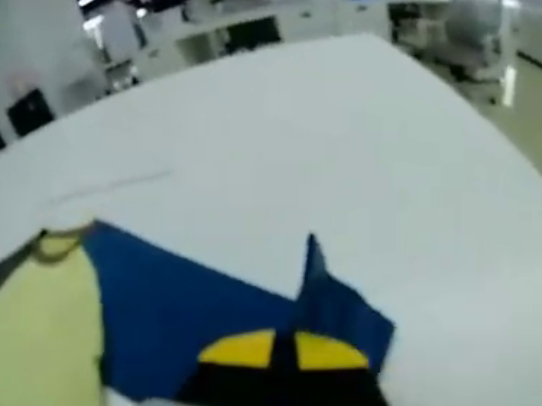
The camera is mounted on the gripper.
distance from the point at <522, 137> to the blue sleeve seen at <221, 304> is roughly two hundred fifteen centimetres
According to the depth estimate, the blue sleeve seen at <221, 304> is twenty-three centimetres from the camera.
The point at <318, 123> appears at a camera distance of forty-two centimetres.
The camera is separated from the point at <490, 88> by two hundred centimetres.
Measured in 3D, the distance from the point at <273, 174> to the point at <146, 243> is seventeen centimetres.
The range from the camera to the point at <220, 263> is twenty-seven centimetres.
